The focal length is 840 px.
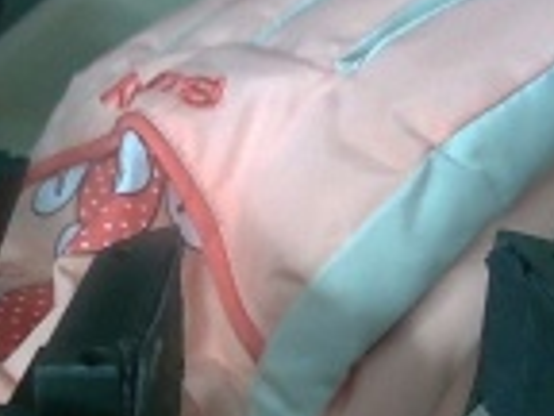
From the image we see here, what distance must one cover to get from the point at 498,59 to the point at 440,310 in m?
0.042

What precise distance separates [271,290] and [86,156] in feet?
0.162

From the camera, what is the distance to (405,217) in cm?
11.5

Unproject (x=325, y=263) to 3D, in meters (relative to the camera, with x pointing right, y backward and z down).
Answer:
(0.006, -0.112, 0.008)

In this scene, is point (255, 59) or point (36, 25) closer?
point (255, 59)

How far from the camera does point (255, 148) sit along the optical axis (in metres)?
0.114

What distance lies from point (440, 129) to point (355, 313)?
0.029 m

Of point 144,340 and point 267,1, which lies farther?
point 267,1

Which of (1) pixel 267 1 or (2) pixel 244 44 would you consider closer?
(2) pixel 244 44

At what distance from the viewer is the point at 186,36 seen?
0.508 ft

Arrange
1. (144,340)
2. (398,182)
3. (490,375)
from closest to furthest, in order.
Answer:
(144,340), (490,375), (398,182)

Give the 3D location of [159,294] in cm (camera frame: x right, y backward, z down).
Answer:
(-1.2, -8.3, 0.9)

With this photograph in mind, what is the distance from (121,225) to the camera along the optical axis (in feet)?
0.408

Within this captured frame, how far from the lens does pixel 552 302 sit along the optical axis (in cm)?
8.1

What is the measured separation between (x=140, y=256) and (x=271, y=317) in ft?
0.074

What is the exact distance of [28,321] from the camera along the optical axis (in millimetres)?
130

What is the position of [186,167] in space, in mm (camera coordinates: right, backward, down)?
(-13, -116, -5)

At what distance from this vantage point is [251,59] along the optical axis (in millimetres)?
125

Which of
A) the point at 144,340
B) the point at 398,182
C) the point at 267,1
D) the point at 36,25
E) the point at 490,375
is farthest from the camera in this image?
the point at 36,25

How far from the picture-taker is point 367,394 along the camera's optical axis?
0.347 ft

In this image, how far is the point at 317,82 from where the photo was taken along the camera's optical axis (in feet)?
0.373

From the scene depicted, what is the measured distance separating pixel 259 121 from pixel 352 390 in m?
0.038
